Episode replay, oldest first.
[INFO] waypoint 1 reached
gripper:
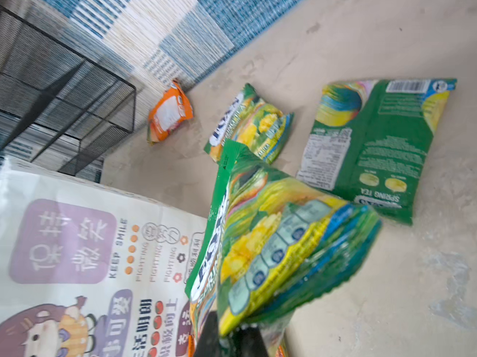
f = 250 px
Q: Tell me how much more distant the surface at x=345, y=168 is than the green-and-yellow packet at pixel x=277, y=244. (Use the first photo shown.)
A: 19.7 cm.
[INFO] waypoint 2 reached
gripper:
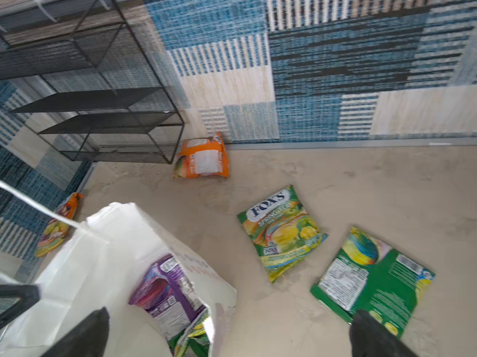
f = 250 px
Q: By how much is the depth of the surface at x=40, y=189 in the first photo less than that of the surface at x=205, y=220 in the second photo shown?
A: 35.0 cm.
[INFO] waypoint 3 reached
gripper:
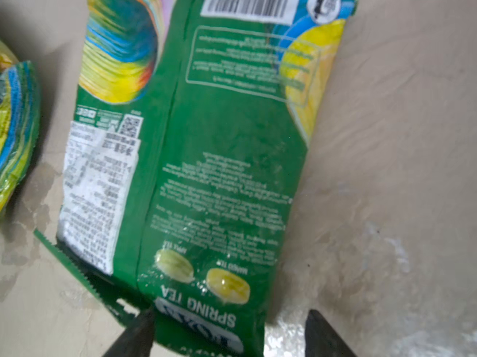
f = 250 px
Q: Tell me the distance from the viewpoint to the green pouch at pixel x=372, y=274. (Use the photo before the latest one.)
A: 41.3 cm.
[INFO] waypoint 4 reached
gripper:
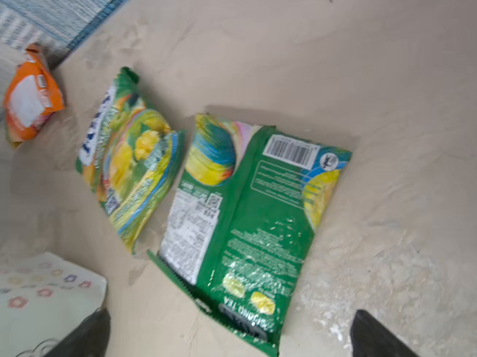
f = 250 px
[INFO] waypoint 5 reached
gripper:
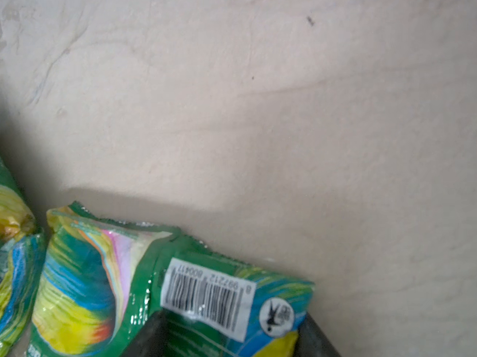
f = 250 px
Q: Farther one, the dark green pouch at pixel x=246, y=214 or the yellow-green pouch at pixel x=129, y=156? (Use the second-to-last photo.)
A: The yellow-green pouch.
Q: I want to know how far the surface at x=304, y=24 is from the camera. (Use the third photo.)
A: 9.2 cm.
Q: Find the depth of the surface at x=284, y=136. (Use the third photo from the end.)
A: 9.3 cm.
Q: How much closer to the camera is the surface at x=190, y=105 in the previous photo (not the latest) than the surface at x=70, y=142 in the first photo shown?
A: 48.5 cm.
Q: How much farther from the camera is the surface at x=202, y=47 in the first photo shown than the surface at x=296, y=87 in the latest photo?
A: 44.2 cm.
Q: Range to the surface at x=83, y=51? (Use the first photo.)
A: 54.3 cm.
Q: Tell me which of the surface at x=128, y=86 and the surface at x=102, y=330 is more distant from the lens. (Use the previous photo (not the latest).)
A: The surface at x=128, y=86.
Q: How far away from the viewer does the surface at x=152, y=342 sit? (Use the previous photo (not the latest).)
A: 24.2 cm.
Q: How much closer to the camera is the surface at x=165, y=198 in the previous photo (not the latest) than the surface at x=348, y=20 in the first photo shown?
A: 11.2 cm.
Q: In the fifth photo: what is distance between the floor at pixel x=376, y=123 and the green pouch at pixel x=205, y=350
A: 9.8 cm.
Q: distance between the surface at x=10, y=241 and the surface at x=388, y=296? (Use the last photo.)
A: 16.9 cm.
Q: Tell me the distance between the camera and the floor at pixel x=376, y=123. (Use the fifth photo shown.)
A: 9.8 cm.
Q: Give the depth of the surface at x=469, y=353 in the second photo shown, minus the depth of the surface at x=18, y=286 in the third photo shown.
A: 17.4 cm.
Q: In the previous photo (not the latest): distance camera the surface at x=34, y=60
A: 37.9 cm.
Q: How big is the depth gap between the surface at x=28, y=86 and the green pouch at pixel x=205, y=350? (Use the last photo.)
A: 9.4 cm.
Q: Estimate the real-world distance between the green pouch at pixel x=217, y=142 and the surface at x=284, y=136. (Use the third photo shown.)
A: 2.6 cm.
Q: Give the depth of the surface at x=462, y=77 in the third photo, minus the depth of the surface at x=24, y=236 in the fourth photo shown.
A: -30.4 cm.
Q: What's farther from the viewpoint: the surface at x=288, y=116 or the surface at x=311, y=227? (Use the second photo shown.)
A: The surface at x=288, y=116.
